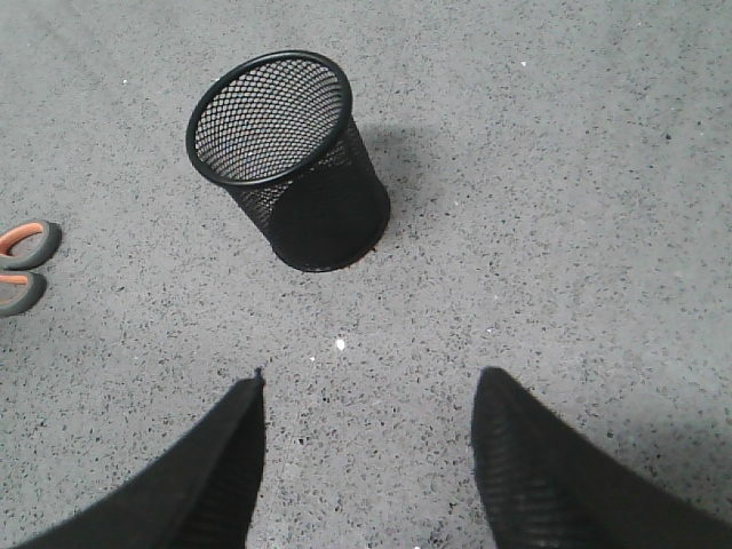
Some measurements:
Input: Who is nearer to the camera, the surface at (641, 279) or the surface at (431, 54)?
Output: the surface at (641, 279)
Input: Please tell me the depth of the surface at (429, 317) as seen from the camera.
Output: 30.9 cm
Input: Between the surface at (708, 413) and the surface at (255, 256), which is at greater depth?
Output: the surface at (255, 256)
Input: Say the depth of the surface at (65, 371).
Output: 35.6 cm
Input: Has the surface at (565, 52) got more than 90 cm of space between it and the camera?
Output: no
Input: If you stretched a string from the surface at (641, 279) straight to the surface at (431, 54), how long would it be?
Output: 22.3 cm
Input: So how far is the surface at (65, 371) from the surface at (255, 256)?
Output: 13.8 cm
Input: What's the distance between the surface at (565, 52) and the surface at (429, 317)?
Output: 20.8 cm
